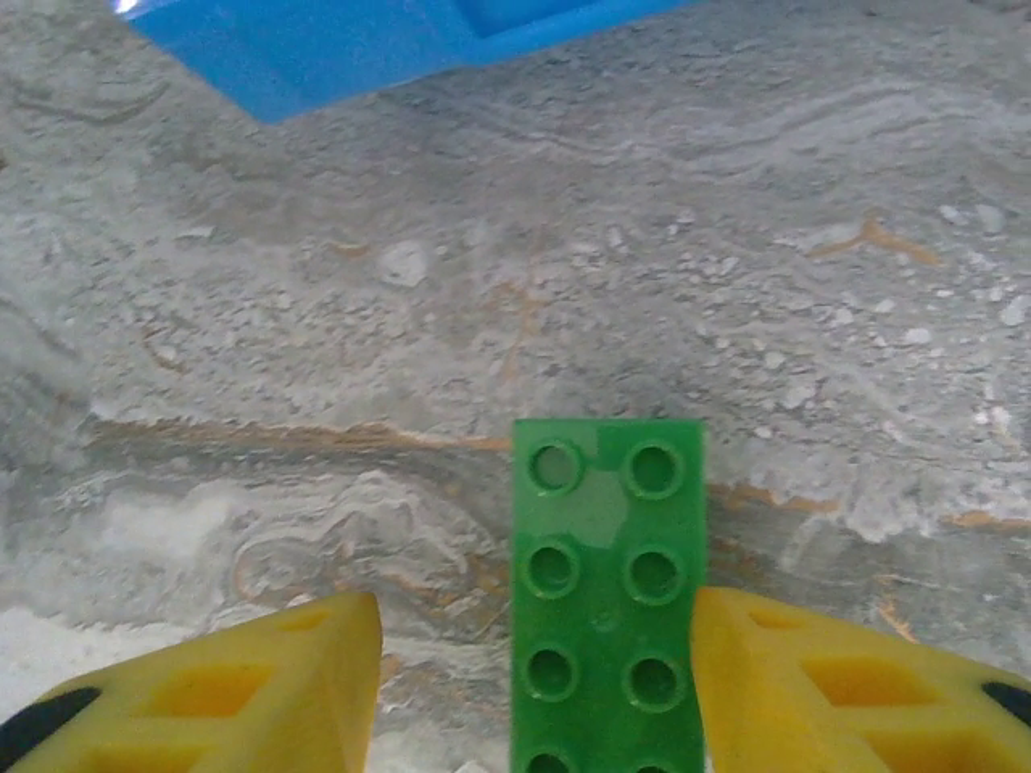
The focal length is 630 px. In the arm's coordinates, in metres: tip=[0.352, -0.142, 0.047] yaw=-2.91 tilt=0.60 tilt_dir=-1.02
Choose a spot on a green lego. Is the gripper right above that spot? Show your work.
Green lego: pixel (611, 612)
Spot straight below the gripper: (545, 609)
Gap right in the picture ≈ 0.011 m
Gap up in the picture ≈ 0.000 m
Picture right, in the arm's axes = (cos(yaw), sin(yaw)) = (cos(-2.91), sin(-2.91)) = (-0.973, -0.230)
Picture up, in the arm's axes = (-sin(yaw), cos(yaw)) = (0.230, -0.973)
Move = gap right × picture right + gap up × picture up = 0.011 × (-0.973, -0.230) + 0.000 × (0.230, -0.973) = (-0.011, -0.003) m
New position = tip + move = (0.352, -0.142) + (-0.011, -0.003) = (0.341, -0.145) m
Length of the move = √((-0.011)² + (-0.003)²) = 0.011 m
Lined up (within 0.02 m)? 0.011 < 0.02, so yes
